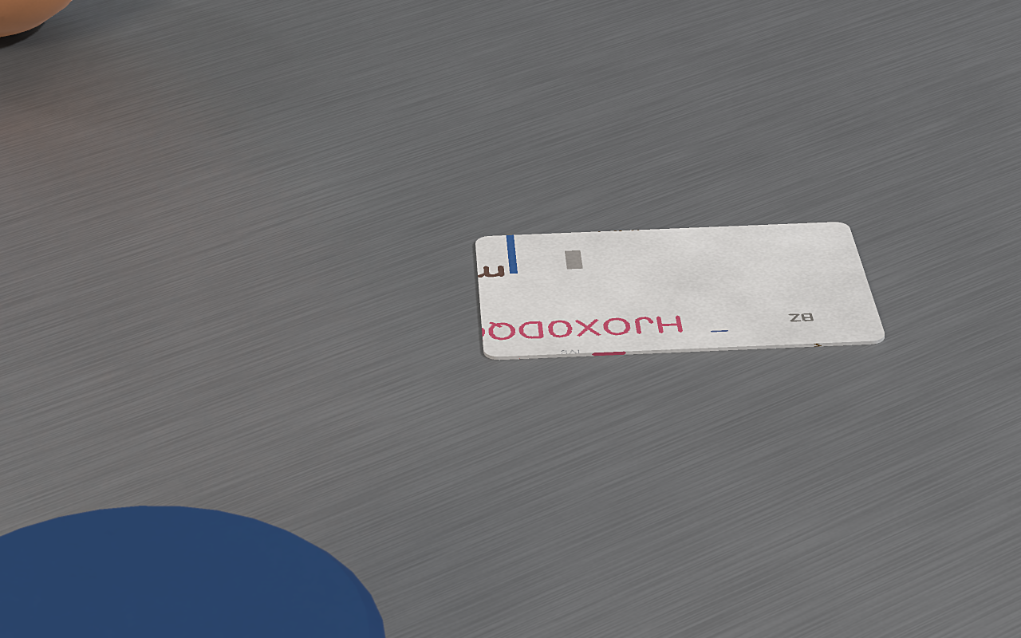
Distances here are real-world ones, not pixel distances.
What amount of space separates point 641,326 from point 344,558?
4.04 inches

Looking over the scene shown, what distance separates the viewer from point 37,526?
0.346m

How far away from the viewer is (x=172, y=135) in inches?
26.40

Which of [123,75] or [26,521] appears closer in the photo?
[26,521]

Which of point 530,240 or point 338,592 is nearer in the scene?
point 338,592

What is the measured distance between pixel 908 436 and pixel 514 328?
0.299 feet

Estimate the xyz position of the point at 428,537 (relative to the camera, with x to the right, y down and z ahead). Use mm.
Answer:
(-16, 42, 518)

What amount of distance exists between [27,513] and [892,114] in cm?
25.5

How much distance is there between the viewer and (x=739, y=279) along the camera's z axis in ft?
1.970

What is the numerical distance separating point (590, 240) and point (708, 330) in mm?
48

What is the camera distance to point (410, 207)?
635mm

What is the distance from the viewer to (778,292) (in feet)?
1.952

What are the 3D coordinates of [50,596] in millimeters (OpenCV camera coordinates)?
(-57, 34, 333)

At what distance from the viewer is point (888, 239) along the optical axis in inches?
24.28

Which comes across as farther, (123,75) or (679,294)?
(123,75)

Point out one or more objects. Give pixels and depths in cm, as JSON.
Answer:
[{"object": "card", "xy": [673, 291], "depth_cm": 59.6}]

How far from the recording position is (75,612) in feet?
1.083

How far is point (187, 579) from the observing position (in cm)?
33.6
